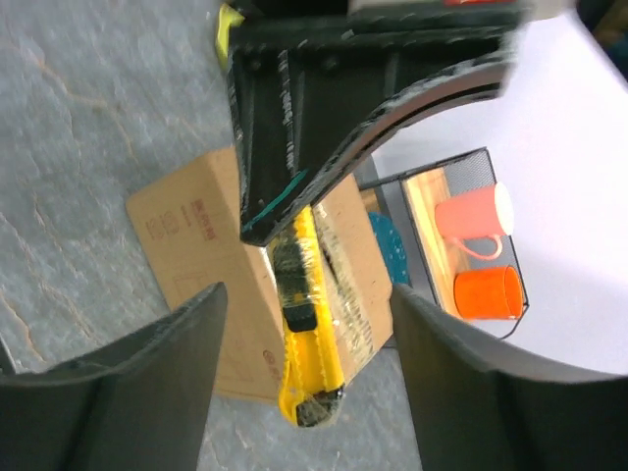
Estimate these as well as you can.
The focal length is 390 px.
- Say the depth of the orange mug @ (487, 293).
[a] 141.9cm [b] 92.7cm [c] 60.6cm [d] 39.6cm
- [c]
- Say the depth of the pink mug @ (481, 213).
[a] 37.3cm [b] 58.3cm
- [b]
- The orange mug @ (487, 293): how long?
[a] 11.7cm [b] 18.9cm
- [a]
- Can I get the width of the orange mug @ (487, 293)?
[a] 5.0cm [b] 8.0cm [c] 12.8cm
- [b]
